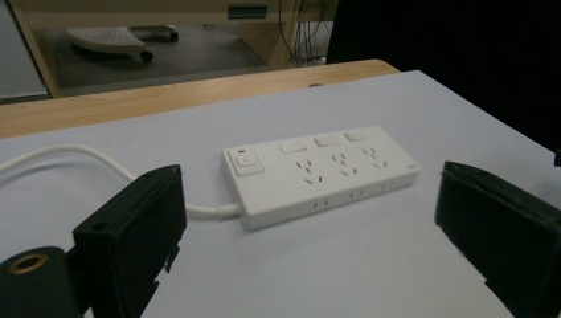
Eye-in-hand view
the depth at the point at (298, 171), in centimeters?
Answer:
Roughly 29.2 cm.
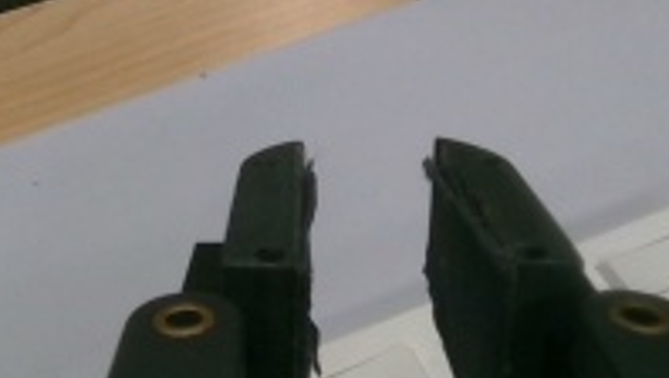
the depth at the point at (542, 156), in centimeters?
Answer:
Roughly 26.1 cm.
